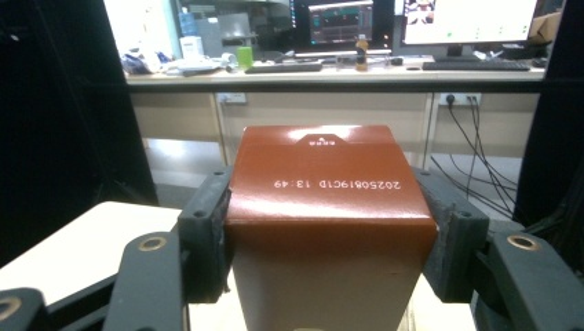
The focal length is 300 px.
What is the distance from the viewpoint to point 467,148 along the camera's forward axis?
1510 mm

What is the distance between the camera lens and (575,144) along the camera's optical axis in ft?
3.361

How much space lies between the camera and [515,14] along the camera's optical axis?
1498 mm

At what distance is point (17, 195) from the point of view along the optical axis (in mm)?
1203

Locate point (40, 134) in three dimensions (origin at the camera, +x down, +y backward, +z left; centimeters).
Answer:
(-13.6, -127.6, 107.9)

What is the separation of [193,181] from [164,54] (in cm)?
91.1

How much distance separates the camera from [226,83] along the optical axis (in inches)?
49.09

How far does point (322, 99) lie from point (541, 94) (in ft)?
2.995

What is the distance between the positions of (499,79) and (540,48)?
863mm

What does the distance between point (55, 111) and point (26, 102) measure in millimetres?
111

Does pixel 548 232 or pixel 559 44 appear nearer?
pixel 559 44

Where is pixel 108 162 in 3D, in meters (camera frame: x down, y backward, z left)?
(-0.020, -1.502, 0.927)

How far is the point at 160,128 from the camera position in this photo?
6.490 ft

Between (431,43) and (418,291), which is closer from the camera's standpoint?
(418,291)

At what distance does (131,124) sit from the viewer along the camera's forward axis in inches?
54.88

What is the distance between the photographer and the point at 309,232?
0.068 meters

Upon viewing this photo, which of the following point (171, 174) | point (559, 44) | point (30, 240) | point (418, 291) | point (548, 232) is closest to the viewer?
point (418, 291)

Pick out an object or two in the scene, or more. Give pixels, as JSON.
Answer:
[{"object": "brown carton", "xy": [329, 207]}]
